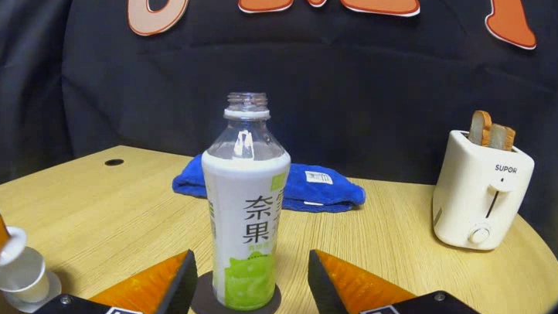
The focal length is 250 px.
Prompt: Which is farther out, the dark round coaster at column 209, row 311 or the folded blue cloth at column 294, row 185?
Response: The folded blue cloth

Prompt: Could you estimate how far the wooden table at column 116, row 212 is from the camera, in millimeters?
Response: 317 millimeters

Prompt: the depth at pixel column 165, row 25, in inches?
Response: 18.3 inches

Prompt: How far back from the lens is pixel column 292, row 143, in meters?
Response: 0.507 meters

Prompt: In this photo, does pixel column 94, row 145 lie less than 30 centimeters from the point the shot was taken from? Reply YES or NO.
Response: NO

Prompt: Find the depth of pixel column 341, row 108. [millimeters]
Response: 453 millimeters

